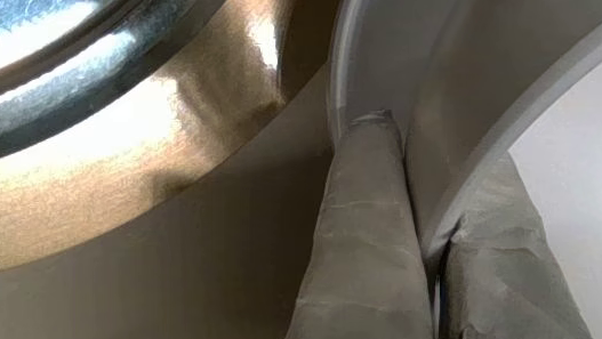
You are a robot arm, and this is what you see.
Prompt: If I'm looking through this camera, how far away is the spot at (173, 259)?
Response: 188 mm

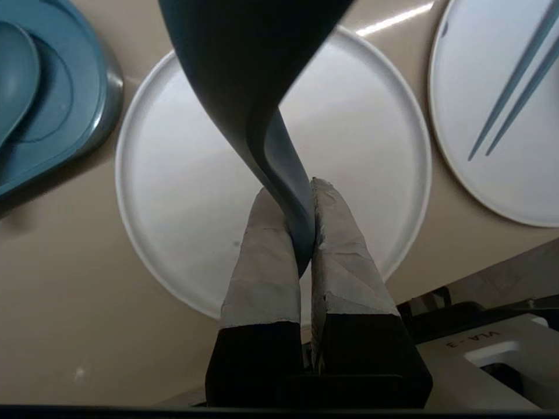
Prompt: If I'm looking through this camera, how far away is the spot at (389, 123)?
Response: 295 mm

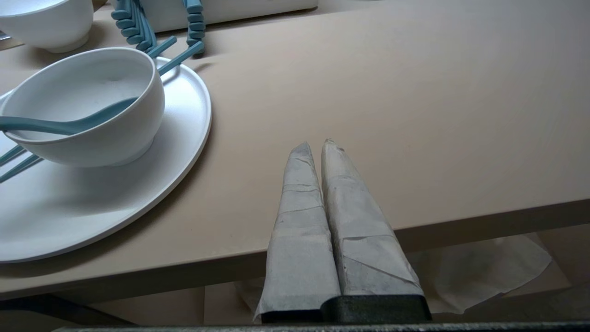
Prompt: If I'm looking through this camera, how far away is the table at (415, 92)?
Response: 280 mm

